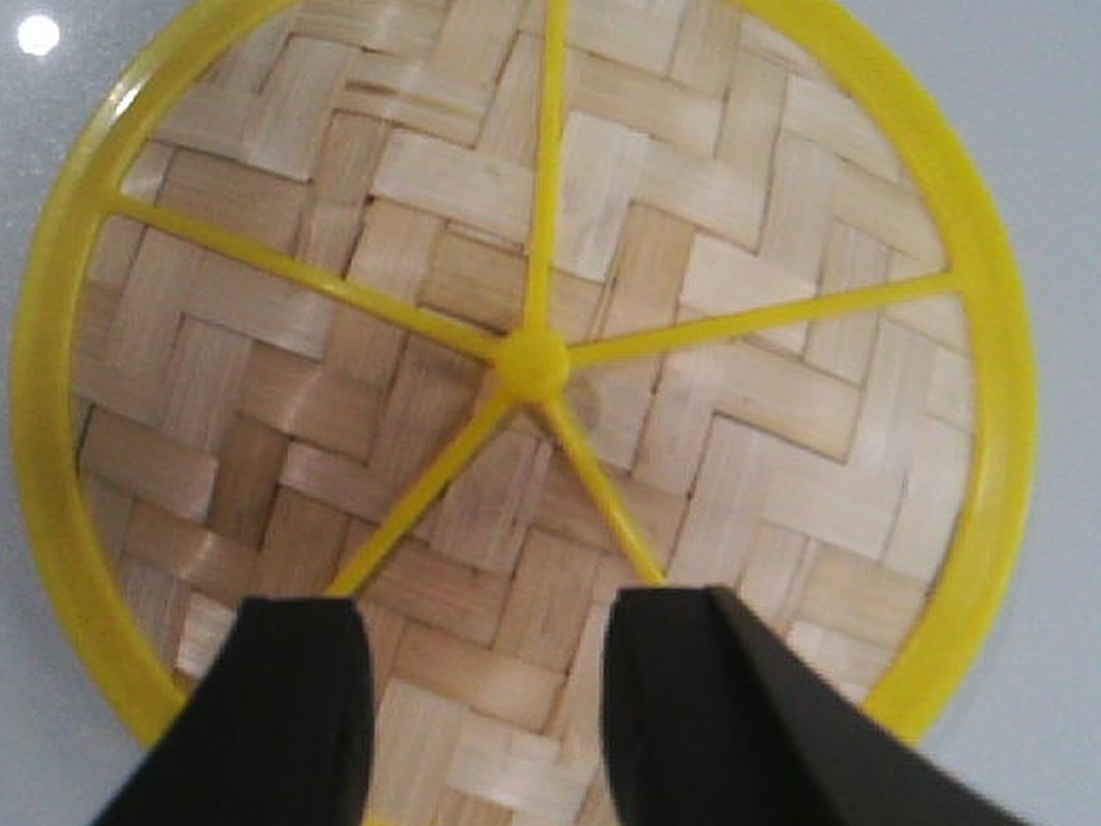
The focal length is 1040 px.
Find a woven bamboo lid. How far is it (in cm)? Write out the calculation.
Position in the image: (517, 291)
Endpoints: (68, 393), (987, 393)
Apparent span = 987 - 68 = 919 px
Actual span ~ 19.5 cm
Depth = focal length * actual span / apparent span = 1040 * 19.5 / 919 = 22.1 cm
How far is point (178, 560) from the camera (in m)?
0.21
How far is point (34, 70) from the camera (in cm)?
25.1
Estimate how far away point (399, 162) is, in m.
0.21
